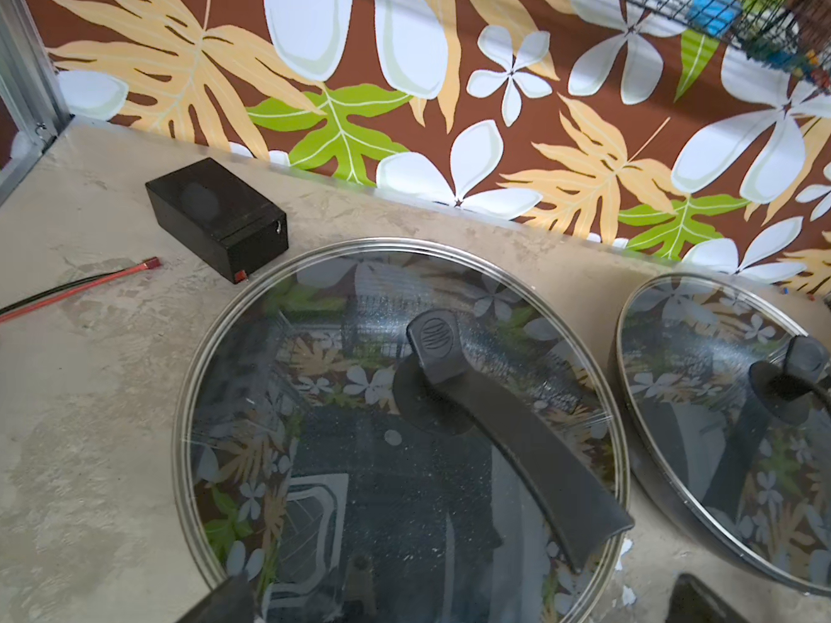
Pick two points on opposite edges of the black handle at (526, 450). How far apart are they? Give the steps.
Actual size ~ 15.3 cm
Opposite edges: (417, 316), (602, 544)
Apparent size = sqrt((602 - 417)**2 + (544 - 316)**2) = 294 px
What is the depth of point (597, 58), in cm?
46.5
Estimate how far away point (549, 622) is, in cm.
25.3
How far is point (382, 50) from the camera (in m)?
0.451
